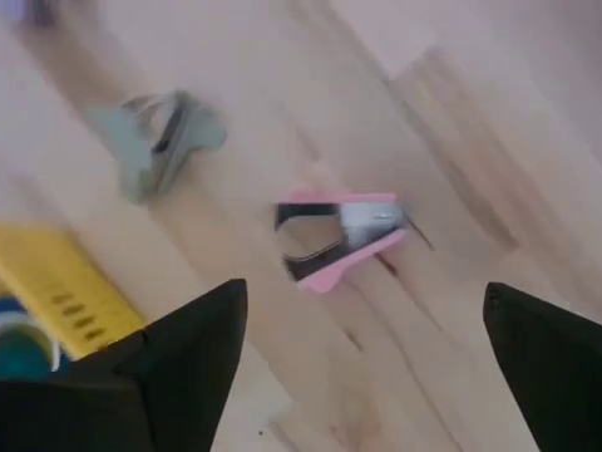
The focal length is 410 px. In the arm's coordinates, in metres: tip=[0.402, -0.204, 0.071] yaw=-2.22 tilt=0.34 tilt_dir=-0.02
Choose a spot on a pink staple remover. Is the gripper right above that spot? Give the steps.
Pink staple remover: at (371, 215)
Going straight down, the gripper lands at: (386, 256)
Offset right in the image ≈ -0.005 m
Offset up in the image ≈ 0.019 m
Image right, in the arm's axes = (cos(yaw), sin(yaw)) = (cos(-2.22), sin(-2.22)) = (-0.605, -0.797)
Image up, in the arm's axes = (-sin(yaw), cos(yaw)) = (0.797, -0.605)
Move = offset right * image right + offset up * image up = -0.005 * (-0.605, -0.797) + 0.019 * (0.797, -0.605) = (0.018, -0.008) m
Target = tip + move = (0.402, -0.204) + (0.018, -0.008) = (0.420, -0.212) m
Length of the move = sqrt(0.018^2 + (-0.008)^2) = 0.01970 m
Lined up (within 0.02 m)? 0.01970 < 0.02, so yes
